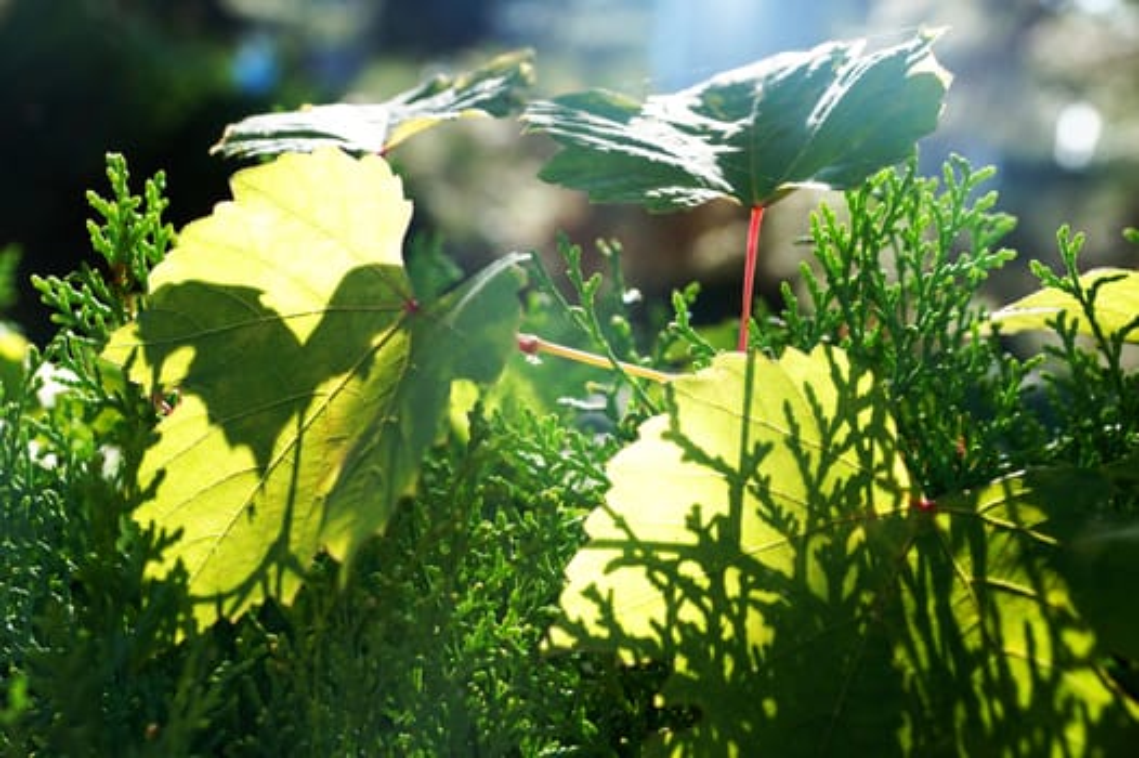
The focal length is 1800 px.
- At what distance from the camera does the red leaf stem seen at (750,273) appear?
1) 43.8 cm
2) 61.6 cm
3) 31.1 cm
- 3
- Give the depth of the plant stem seen at (587,358) relative to the camera.
1) 44.0 cm
2) 65.1 cm
3) 29.8 cm
- 3
- distance from the dark green leaf seen at (750,126) to the sunlit leaf seen at (295,375)?
1) 9.2 cm
2) 3.1 cm
3) 5.3 cm
4) 15.8 cm
- 1
- Between the red leaf stem seen at (750,273) and the plant stem seen at (587,358), what's the distance?
1) 3.5 cm
2) 1.8 cm
- 1
- From this vantage point, how far off is the dark green leaf seen at (750,126)?
1) 121.6 cm
2) 31.8 cm
3) 62.2 cm
4) 16.3 cm
- 2
- Now find how far the spot at (354,276) is from the spot at (637,488).
1) 3.7 cm
2) 6.6 cm
- 2
- Estimate the real-world distance between the spot at (258,566) and the spot at (336,330).
1) 4.3 cm
2) 2.5 cm
- 1
- Looking at this photo, what's the depth of the sunlit leaf seen at (295,375)?
1) 44.3 cm
2) 19.4 cm
3) 29.3 cm
4) 67.1 cm
- 3
